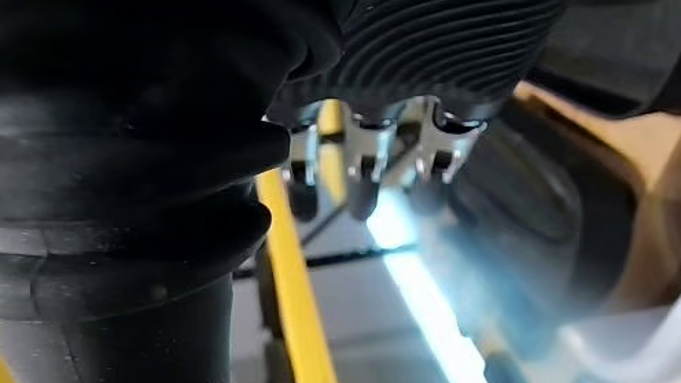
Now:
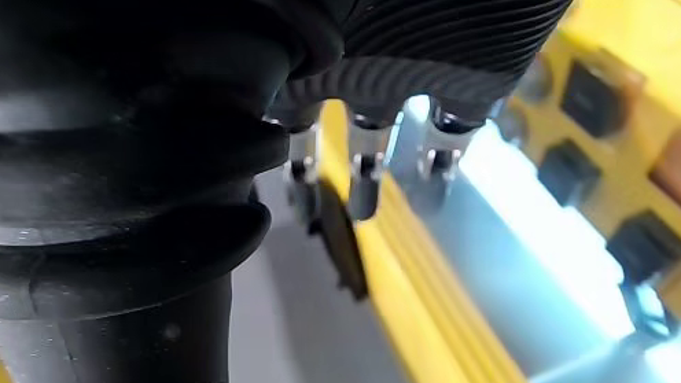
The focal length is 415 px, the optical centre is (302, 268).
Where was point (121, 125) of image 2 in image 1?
on the gripper
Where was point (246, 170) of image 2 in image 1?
on the gripper
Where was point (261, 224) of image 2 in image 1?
on the gripper
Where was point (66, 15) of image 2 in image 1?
on the gripper
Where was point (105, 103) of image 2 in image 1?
on the gripper
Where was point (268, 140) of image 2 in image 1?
on the gripper
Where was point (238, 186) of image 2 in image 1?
on the gripper
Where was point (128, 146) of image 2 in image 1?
on the gripper
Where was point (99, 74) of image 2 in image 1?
on the gripper
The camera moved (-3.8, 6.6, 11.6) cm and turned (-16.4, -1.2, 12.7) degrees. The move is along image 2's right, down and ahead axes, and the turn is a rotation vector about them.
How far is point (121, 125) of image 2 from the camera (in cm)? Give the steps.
Match in image 1: it moves with the camera, so can't triangulate
Depth ≈ 4.9 cm
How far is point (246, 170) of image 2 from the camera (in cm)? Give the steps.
Match in image 1: it moves with the camera, so can't triangulate
Depth ≈ 6.1 cm
